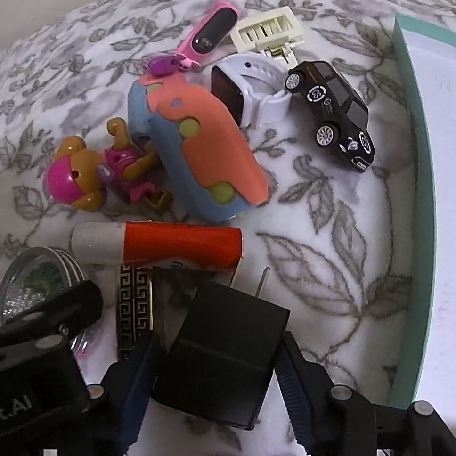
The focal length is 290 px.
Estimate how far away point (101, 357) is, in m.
0.15
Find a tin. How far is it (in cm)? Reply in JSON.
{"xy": [34, 278], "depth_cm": 13.9}
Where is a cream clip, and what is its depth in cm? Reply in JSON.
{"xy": [270, 30], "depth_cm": 15.5}
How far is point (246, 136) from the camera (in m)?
0.16
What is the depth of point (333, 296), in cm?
12.7
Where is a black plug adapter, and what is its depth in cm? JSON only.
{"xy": [223, 362], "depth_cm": 10.3}
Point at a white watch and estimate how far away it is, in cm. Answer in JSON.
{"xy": [246, 89], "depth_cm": 13.6}
